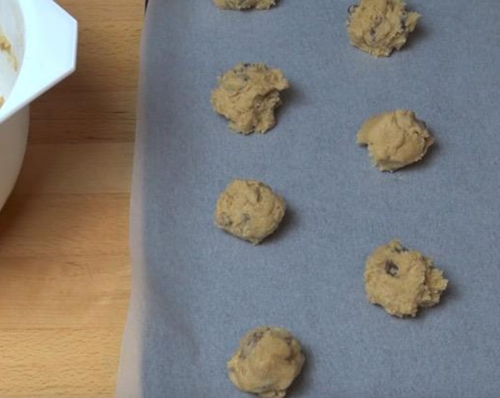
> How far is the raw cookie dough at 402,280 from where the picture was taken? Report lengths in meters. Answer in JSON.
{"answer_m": 0.662}
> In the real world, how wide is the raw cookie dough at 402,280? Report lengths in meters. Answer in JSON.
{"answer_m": 0.043}
